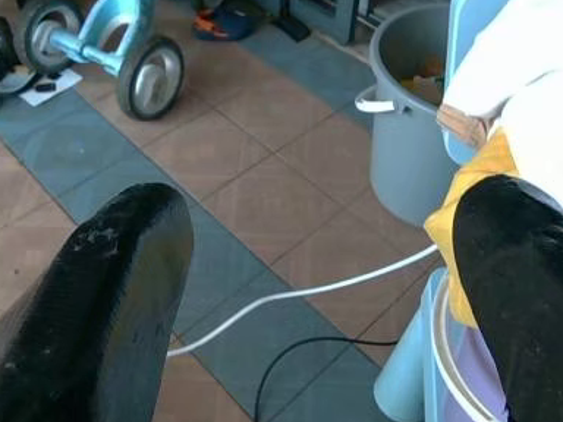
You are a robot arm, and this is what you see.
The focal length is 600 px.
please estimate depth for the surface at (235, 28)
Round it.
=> Around 1.36m.
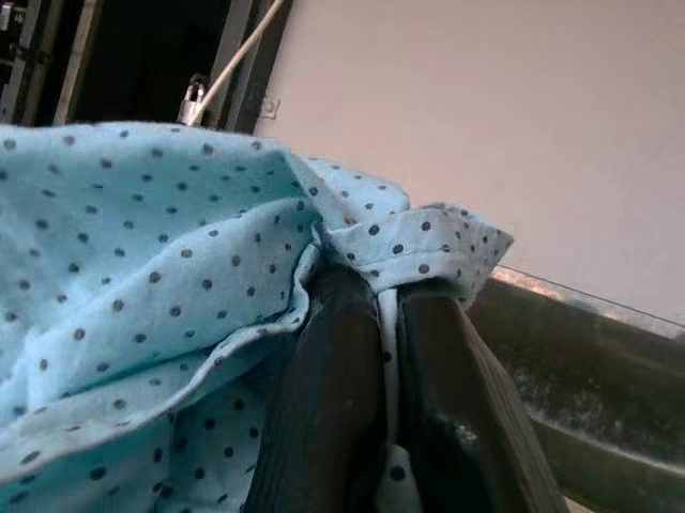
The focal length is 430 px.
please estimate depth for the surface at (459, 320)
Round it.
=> Around 0.07m.
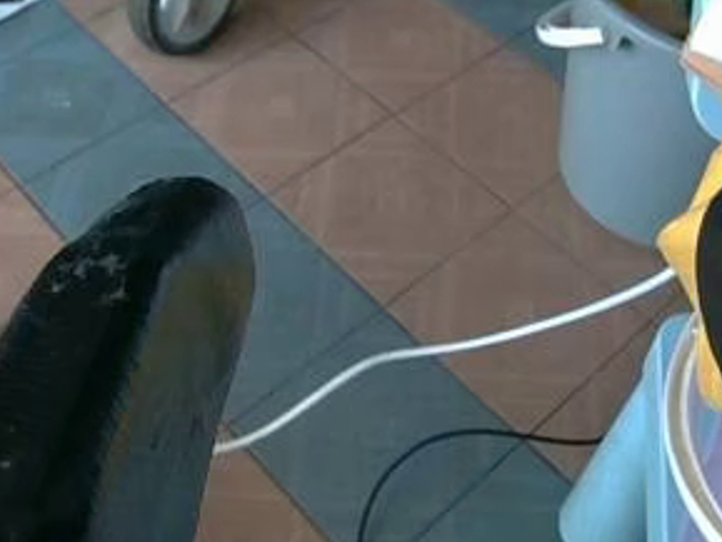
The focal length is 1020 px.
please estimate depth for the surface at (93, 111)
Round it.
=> Around 1.16m.
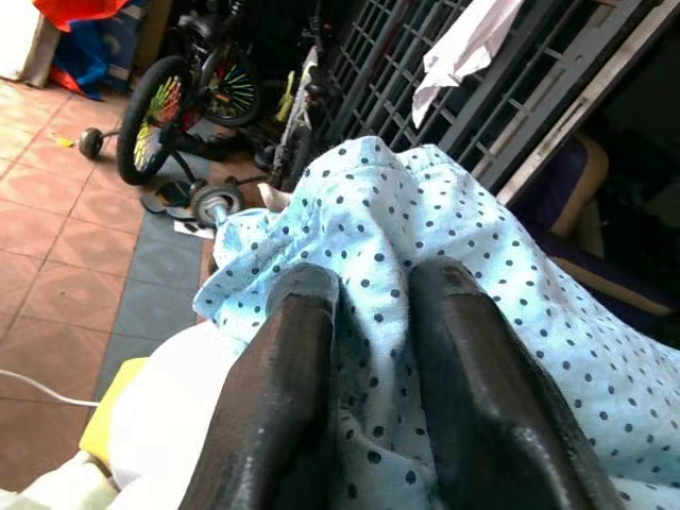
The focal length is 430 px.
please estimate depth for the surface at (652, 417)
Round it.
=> Around 0.10m.
